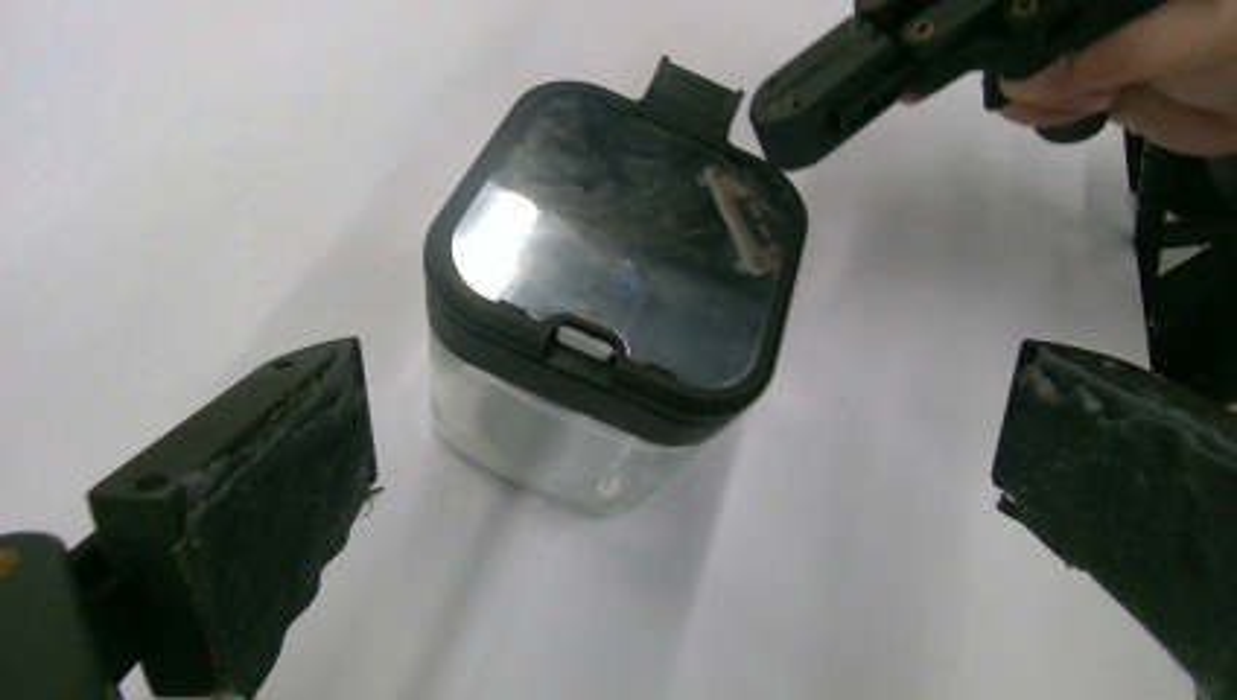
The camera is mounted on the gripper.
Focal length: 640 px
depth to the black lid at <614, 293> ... 12.8 centimetres
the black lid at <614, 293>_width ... 7.5 centimetres
